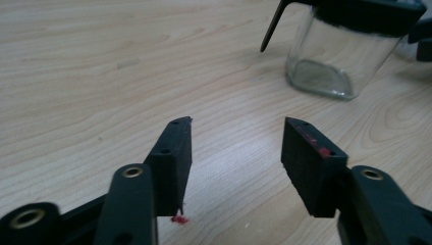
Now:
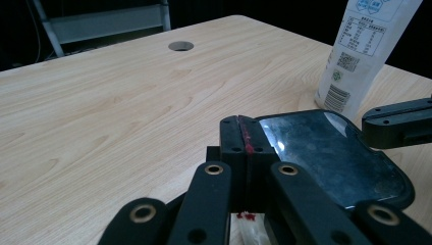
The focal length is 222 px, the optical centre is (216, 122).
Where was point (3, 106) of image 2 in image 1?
out of view
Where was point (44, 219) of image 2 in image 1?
[172, 66]
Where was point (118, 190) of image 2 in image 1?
[224, 60]
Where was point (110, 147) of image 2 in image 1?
[208, 36]
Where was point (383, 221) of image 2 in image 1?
on the gripper
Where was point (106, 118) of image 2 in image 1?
[198, 18]
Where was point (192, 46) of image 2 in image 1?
out of view
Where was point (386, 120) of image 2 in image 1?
moved
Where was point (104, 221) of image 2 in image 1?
[219, 74]
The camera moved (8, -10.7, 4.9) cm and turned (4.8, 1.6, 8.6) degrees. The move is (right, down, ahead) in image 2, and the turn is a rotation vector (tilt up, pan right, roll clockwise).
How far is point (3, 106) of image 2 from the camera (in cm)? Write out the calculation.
Match in image 1: out of view, so can't triangulate
Depth ≈ 27.4 cm
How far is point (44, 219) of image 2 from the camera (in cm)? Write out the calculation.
Match in image 1: (172, 66)
Lens distortion: small
Without the rotation = (172, 66) rotated by (-4.8, -1.6, -8.6) degrees = (160, 93)
Parallax in y = 93 - 219 = -126 px
Pixels from centre = 93 - 122 = -29 px
Depth = (focal length · move down - pixels from centre · move ahead) / parallax = (222 · (-10.7) - (-29) · 4.9) / (-126) = (-2375.4 - (-142.1)) / (-126) = -2233.3 / (-126) = 17.7 cm
